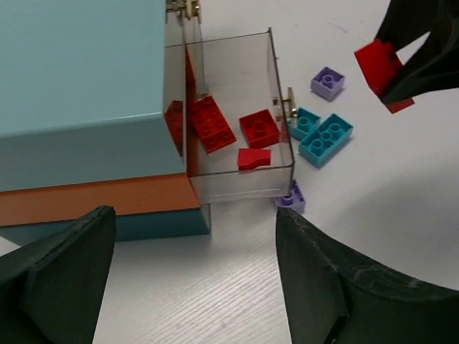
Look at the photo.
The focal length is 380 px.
> To push the lavender plastic brick at pixel x=327, y=83 off the nearer of the photo's left and right edges, which side of it do I poke, left or right?
a. left
b. right
a.
> Taking error as where the robot ended minus where it should be, in image x increasing rightward: if it should be at the red two-by-four studded plastic brick at pixel x=209, y=122 but ended at the teal plastic brick at pixel x=325, y=140, is the error negative or positive?
a. positive
b. negative
a.
> If the lavender plastic brick at pixel x=327, y=83 got shoved toward the red two-by-four studded plastic brick at pixel x=209, y=122, would it move to the right from the camera's view?
a. no
b. yes
a.
